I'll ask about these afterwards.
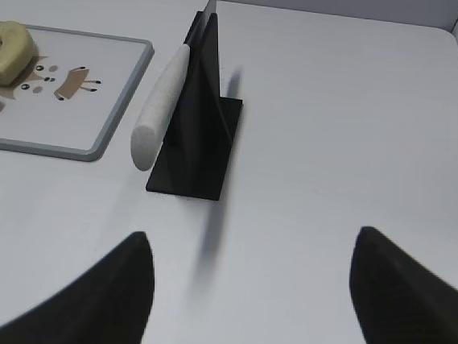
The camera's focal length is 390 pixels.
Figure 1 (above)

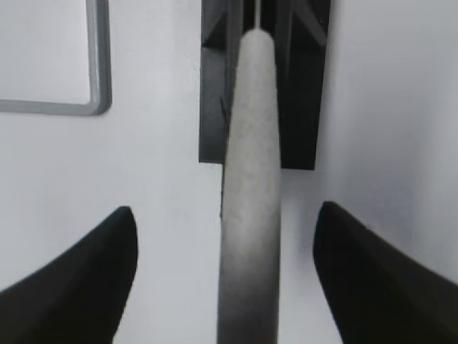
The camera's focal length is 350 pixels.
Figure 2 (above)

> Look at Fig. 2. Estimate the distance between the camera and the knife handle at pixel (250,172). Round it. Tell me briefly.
9 centimetres.
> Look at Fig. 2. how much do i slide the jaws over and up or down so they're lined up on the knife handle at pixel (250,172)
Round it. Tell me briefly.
Just 1 centimetre to the right and 3 centimetres up.
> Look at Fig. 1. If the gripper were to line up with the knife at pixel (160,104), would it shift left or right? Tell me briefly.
For the knife at pixel (160,104), it's left.
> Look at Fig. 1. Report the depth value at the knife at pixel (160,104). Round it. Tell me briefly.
The depth is 29 centimetres.
